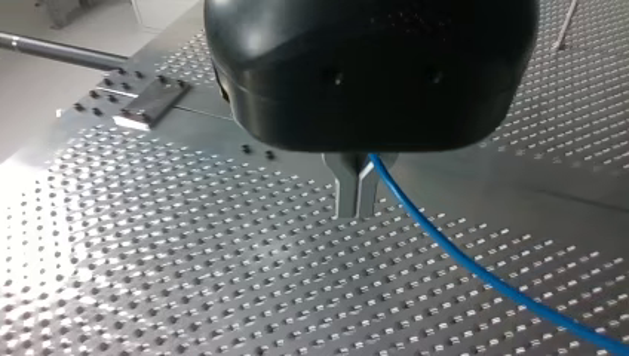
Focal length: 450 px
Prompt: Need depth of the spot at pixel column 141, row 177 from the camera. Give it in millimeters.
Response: 496 mm.

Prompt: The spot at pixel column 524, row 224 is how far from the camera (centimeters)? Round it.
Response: 44 cm.

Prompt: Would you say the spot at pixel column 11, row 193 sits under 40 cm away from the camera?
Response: Nope.

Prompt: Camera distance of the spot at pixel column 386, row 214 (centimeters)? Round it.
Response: 45 cm.

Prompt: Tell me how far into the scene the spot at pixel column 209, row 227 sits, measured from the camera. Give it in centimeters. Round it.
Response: 45 cm.

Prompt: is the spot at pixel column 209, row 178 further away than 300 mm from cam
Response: Yep.

